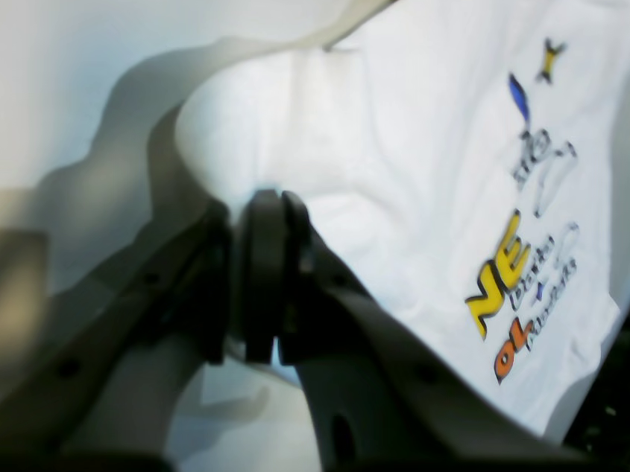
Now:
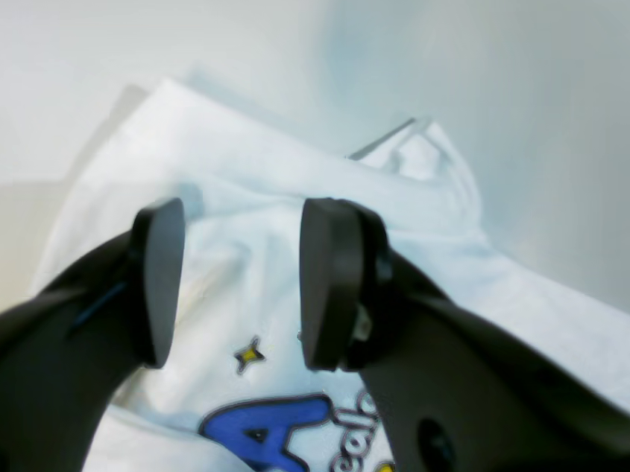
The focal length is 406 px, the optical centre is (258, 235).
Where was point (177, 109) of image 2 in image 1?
out of view
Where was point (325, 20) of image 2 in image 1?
out of view
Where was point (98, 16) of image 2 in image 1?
out of view
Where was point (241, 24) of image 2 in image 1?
out of view
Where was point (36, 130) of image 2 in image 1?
out of view
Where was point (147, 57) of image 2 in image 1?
out of view
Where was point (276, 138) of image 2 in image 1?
out of view
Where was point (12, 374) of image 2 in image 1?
on the gripper
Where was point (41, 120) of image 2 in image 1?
out of view
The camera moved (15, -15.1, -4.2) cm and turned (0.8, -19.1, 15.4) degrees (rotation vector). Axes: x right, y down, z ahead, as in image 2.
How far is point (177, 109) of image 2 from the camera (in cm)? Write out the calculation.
In image 1: out of view, so can't triangulate
Depth by eye ≈ 18.2 cm
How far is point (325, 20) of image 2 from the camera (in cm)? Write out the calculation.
In image 1: out of view, so can't triangulate
Depth by eye ≈ 20.8 cm
